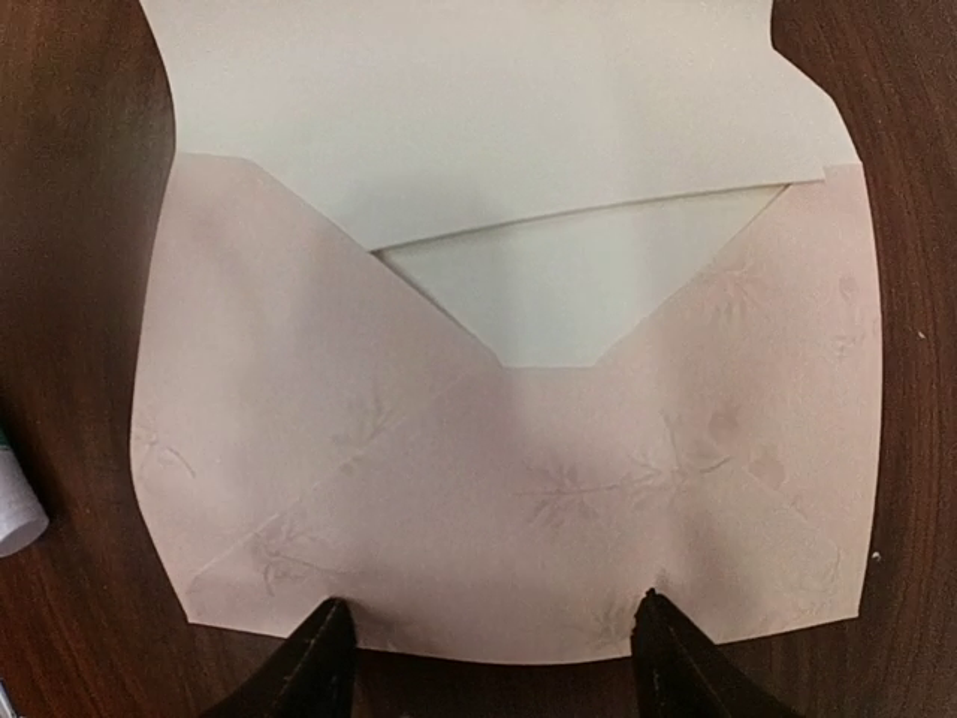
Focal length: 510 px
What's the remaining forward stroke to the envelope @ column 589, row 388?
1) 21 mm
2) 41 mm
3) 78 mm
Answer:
1
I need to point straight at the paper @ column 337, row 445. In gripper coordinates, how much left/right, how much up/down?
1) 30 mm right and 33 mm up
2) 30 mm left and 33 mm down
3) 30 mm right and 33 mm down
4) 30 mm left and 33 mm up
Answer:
4
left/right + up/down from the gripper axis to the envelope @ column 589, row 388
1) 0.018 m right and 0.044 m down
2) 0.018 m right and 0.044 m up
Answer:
2
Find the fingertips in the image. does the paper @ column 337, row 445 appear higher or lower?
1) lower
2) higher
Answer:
2
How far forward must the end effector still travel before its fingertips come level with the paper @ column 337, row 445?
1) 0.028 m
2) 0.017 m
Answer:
2
